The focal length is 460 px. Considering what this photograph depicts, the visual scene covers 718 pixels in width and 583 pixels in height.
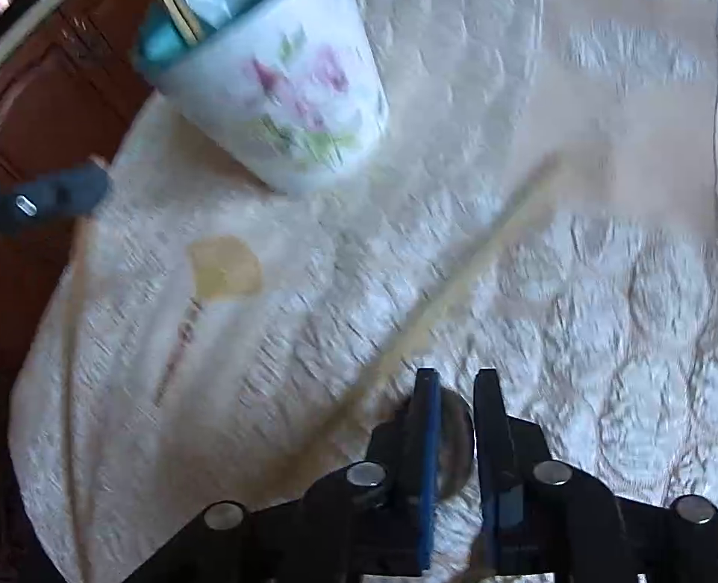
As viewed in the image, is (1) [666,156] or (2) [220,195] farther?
(2) [220,195]

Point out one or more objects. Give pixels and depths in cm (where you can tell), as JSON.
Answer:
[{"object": "metal spoon", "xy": [454, 448]}, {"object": "chopstick", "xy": [443, 291], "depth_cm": 18.3}, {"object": "holder", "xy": [286, 90], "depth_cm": 19.6}]

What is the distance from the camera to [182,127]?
1.158 ft

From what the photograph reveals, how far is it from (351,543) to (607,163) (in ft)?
0.587

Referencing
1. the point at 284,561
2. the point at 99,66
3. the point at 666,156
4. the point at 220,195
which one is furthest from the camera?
the point at 99,66

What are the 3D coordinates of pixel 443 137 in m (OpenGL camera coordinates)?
(0.042, 0.079, -0.225)

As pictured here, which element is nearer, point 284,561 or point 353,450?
point 284,561

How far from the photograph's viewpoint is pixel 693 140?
15.3 centimetres

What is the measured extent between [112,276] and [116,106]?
1.038 m

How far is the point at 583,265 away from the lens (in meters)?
0.159

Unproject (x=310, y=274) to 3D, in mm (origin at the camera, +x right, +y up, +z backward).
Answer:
(-24, 8, -224)

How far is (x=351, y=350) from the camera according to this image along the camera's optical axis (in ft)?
0.623

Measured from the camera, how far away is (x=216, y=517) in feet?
0.240

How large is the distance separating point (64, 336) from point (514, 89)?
1.170ft

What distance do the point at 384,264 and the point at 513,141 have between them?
8.5 cm

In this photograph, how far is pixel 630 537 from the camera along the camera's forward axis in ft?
0.198

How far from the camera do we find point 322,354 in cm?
19.6

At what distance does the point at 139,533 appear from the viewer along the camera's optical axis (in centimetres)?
19.5
